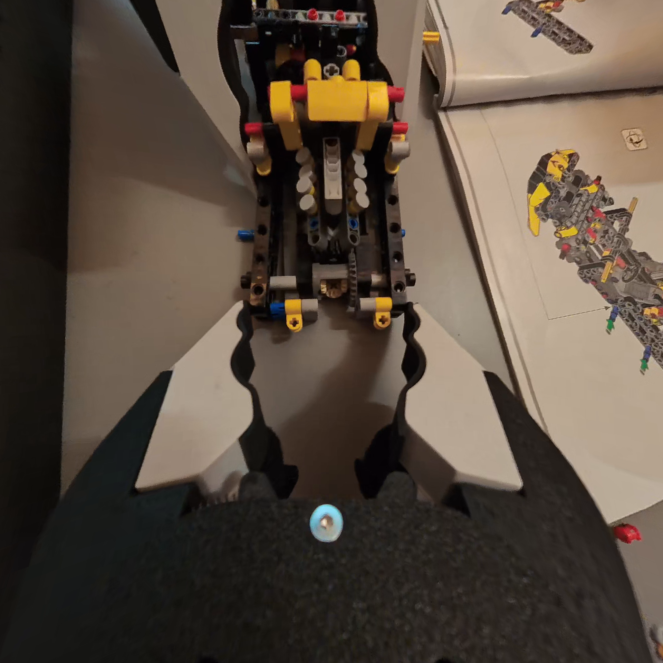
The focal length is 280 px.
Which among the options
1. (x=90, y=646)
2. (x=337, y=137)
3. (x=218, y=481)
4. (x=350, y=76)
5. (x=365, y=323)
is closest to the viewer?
(x=90, y=646)

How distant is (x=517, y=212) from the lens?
0.586 ft

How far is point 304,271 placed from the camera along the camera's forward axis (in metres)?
0.150

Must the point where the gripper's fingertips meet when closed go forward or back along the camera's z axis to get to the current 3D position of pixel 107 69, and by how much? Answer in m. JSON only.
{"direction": "forward", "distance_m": 0.028}

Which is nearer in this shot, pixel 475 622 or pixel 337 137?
pixel 475 622

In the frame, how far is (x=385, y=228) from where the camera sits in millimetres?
148

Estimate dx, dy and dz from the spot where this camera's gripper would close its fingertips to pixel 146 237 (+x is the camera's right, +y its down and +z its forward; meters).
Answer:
(-0.108, -0.040, 0.011)

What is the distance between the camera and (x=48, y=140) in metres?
0.159

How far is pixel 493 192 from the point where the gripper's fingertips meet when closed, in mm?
132

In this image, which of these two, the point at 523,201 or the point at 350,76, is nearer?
the point at 350,76

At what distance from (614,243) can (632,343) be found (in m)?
0.065

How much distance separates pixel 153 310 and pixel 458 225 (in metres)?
0.191

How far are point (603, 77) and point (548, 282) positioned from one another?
14.5cm

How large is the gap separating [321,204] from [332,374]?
0.090 metres

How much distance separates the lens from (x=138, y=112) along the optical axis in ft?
0.581

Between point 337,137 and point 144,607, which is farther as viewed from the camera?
point 337,137

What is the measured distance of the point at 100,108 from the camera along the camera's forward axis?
0.176m

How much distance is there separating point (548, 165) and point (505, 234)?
0.202 feet

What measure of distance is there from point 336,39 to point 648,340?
0.249m

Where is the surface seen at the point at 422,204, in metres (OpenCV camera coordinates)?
(0.058, -0.081, 0.179)

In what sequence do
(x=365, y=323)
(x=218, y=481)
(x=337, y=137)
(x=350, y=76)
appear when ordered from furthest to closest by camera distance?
(x=365, y=323)
(x=337, y=137)
(x=350, y=76)
(x=218, y=481)

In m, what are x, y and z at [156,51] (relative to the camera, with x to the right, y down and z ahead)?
(-0.116, -0.187, 0.185)

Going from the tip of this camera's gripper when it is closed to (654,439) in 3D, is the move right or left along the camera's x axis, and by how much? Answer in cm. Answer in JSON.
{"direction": "right", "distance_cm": 18.6}

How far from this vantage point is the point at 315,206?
13.6 centimetres

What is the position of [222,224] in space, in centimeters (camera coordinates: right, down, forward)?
(-6.6, -6.4, 16.8)

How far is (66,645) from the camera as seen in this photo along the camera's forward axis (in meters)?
0.038

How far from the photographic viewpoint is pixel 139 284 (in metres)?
0.159
